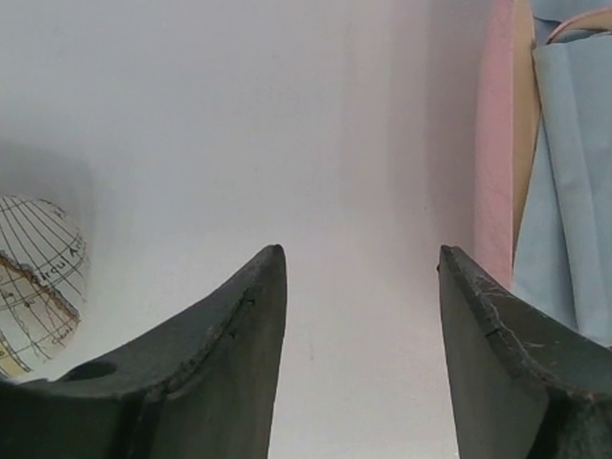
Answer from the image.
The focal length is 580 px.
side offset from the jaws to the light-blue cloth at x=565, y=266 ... Right 8.8 centimeters
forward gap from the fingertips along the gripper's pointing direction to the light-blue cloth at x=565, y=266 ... 5.6 centimeters
